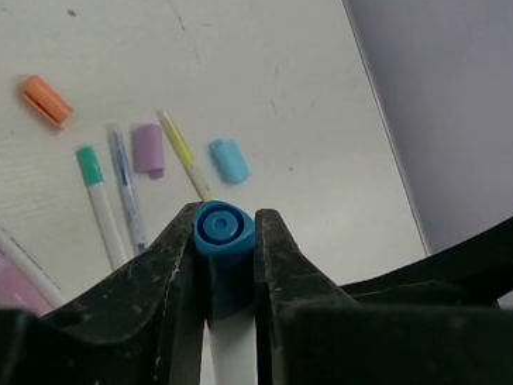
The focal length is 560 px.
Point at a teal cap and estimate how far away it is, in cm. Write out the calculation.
Location: (92, 176)
Edges: (83, 147), (95, 184)
Span in the image = √((95 - 83)² + (184 - 147)²) = 39 px
Real span ≈ 3.1 cm
Depth = focal length × real span / span in the image = 560 × 3.1 / 39 = 44.5 cm
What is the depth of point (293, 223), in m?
0.577
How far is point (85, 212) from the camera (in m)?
0.432
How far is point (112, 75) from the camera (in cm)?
47.5
